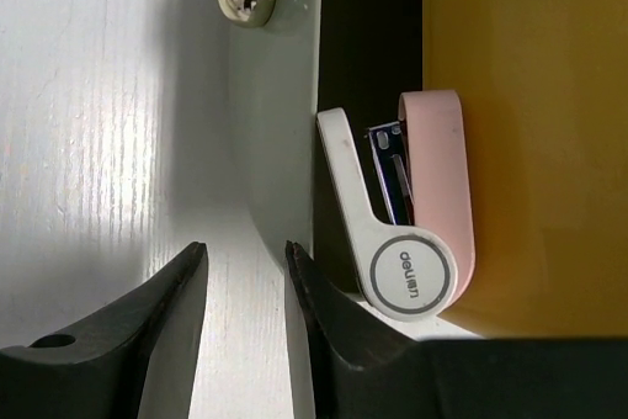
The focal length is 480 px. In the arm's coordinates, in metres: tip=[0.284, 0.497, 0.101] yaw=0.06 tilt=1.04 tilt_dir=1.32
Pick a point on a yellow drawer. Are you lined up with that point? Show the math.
Yellow drawer: at (536, 144)
Going straight down, the gripper lands at: (167, 248)
Error right in the picture ≈ 0.055 m
Error up in the picture ≈ 0.031 m
Picture right, in the arm's axes = (cos(yaw), sin(yaw)) = (cos(0.06), sin(0.06)) = (0.998, 0.060)
Picture up, in the arm's axes = (-sin(yaw), cos(yaw)) = (-0.060, 0.998)
Move = error right × picture right + error up × picture up = 0.055 × (0.998, 0.060) + 0.031 × (-0.060, 0.998) = (0.053, 0.034) m
Target = tip + move = (0.284, 0.497) + (0.053, 0.034) = (0.337, 0.531) m
Length of the move = √(0.053² + 0.034²) = 0.063 m
Lined up (within 0.02 m)? 0.063 ≥ 0.02, so no
